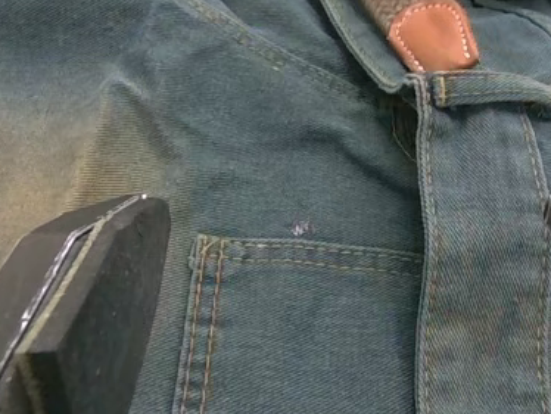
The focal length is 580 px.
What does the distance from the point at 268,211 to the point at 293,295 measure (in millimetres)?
33

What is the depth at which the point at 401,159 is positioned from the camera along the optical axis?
212 mm

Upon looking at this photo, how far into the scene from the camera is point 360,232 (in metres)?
0.197

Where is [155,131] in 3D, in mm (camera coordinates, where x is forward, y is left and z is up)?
(220, 44, 28)

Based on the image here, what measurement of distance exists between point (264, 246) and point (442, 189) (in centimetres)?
6.3

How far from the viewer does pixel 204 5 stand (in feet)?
0.835

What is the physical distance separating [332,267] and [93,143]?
10.0 centimetres

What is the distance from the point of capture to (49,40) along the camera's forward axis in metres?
0.241

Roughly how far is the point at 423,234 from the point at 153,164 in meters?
0.099

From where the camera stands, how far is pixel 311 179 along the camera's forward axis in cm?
20.9

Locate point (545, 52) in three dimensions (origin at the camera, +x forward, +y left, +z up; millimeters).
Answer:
(235, -115, 66)

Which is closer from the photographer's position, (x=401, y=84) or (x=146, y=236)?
(x=146, y=236)

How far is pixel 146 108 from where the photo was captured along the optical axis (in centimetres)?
22.5

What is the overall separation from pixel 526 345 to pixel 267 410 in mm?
83

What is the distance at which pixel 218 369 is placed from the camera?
6.84 inches

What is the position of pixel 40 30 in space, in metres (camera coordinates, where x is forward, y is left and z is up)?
(0.243, 0.096, 0.072)

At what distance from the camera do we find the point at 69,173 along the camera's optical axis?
0.698 ft

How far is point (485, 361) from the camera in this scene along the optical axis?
0.171 metres

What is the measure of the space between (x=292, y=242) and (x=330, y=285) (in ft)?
0.065

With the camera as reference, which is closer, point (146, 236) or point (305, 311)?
point (146, 236)
